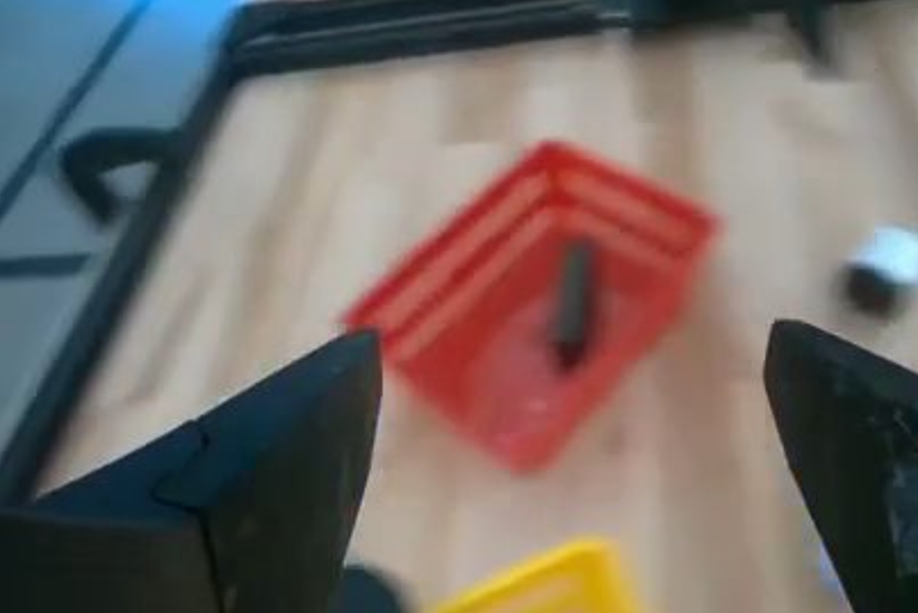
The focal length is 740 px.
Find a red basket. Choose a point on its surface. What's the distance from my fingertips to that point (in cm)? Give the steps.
Where the fingertips would meet: at (583, 359), depth ≈ 11.0 cm
Red basket: at (456, 311), depth ≈ 38.8 cm
Forward = object depth - fingertip depth = 38.8 - 11.0 = 27.8 cm
Right of the fingertips ≈ -4.1 cm
Down from the fingertips ≈ 2.3 cm
Total distance = √(forward² + right² + down²) = √(27.8² + (-4.1)² + 2.3²) = 28.2 cm
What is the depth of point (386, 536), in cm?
33.1
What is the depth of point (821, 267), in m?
0.379
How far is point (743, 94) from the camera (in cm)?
47.7
